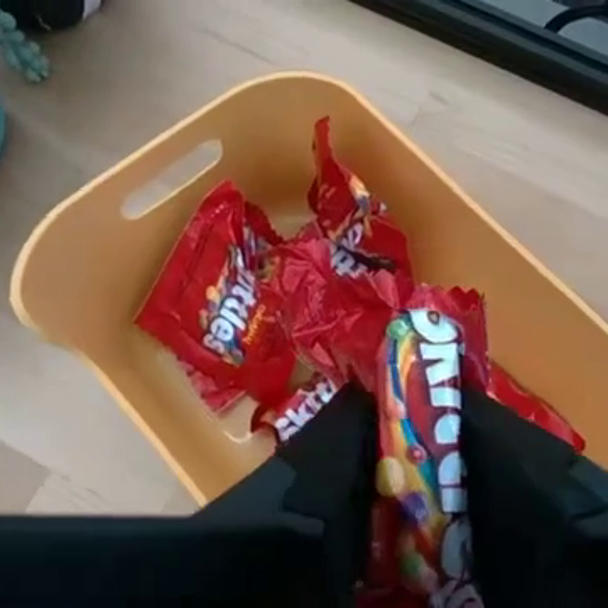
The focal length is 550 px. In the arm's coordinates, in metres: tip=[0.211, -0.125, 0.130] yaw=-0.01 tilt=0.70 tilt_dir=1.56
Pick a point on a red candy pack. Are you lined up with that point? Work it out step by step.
Red candy pack: at (419, 397)
Spot straight below the gripper: (414, 399)
Error right in the picture ≈ -0.001 m
Error up in the picture ≈ -0.003 m
Picture right, in the arm's axes = (cos(yaw), sin(yaw)) = (cos(-0.01), sin(-0.01)) = (1.000, -0.010)
Picture up, in the arm's axes = (-sin(yaw), cos(yaw)) = (0.010, 1.000)
Move = error right × picture right + error up × picture up = -0.001 × (1.000, -0.010) + (-0.003) × (0.010, 1.000) = (-0.001, -0.003) m
Goal = tip + move = (0.211, -0.125) + (-0.001, -0.003) = (0.210, -0.128) m
Distance to move = √((-0.001)² + (-0.003)²) = 0.003 m
Lined up (within 0.02 m)? 0.003 < 0.02, so yes
